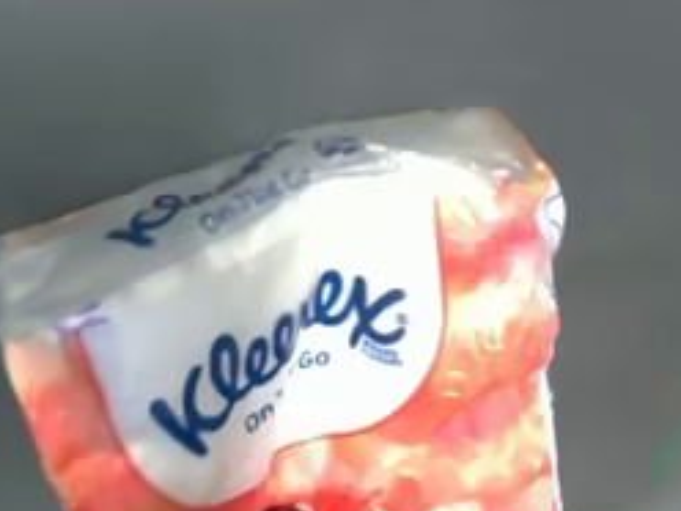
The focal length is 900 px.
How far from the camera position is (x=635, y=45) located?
0.358 feet

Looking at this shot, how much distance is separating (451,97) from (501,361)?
3.1cm

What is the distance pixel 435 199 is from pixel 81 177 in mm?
36

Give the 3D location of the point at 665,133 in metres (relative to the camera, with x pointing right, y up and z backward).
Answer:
(0.039, 0.015, -0.114)

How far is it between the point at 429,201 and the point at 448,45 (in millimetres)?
26

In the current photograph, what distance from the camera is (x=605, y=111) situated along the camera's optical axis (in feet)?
0.364

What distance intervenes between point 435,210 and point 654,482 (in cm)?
6.5

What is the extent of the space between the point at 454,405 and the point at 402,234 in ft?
0.062

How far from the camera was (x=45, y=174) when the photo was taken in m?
0.089

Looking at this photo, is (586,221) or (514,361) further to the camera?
(586,221)

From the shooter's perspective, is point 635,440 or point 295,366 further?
point 635,440

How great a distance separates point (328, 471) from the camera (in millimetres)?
88

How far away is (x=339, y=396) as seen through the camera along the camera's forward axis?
0.284 ft

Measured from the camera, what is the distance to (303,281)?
0.081 metres

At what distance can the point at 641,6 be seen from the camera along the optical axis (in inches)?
4.25

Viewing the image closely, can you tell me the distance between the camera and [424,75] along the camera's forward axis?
0.334 ft

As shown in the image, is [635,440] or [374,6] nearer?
[374,6]

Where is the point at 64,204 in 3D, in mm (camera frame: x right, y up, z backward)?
(-29, 5, -91)

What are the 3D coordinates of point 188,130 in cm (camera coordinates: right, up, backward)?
(-1.6, 1.3, -9.3)

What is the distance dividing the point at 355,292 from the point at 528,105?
3.7 centimetres

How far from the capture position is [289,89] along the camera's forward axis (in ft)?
0.316
